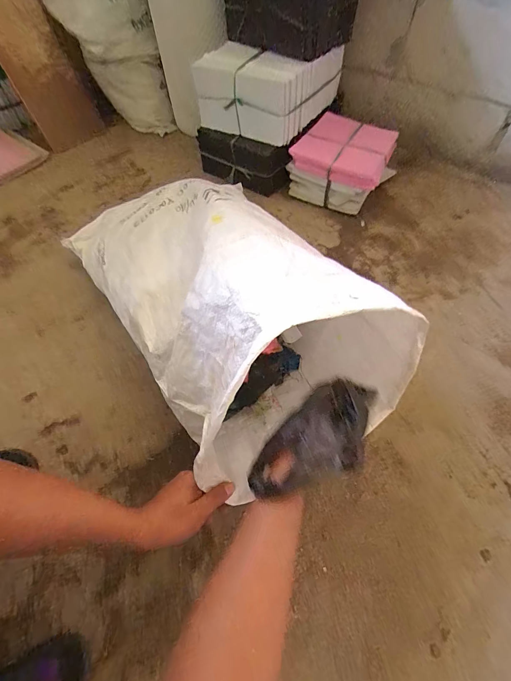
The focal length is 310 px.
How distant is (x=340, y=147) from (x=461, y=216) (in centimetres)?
39.7

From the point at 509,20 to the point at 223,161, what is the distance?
2.601ft

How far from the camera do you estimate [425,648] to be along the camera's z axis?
45.0 centimetres

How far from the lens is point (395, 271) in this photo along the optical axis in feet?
2.77

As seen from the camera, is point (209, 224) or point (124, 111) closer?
point (209, 224)

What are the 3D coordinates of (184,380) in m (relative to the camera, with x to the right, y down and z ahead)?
(-0.104, 0.059, 0.464)

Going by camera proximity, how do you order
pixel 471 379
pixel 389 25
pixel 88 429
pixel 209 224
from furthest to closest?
1. pixel 389 25
2. pixel 471 379
3. pixel 88 429
4. pixel 209 224

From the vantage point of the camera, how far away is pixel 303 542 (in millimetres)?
518

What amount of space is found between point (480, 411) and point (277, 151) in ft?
2.75

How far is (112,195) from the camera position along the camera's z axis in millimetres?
1035

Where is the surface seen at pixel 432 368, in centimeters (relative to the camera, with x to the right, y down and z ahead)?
(38.4, 6.0, 68.1)

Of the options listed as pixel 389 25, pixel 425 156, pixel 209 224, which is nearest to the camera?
pixel 209 224

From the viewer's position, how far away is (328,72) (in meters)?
0.92

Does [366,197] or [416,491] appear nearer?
[416,491]

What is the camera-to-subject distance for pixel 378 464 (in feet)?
1.90

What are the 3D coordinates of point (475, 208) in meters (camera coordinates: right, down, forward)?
(0.635, -0.382, 0.908)

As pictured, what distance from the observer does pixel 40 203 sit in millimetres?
959

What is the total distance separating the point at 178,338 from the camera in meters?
0.45

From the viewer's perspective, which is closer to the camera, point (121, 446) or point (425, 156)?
point (121, 446)

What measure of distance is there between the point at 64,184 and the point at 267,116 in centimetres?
64.8

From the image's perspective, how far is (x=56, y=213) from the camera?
96.4cm

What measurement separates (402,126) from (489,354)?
0.81m

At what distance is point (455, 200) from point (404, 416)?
698mm
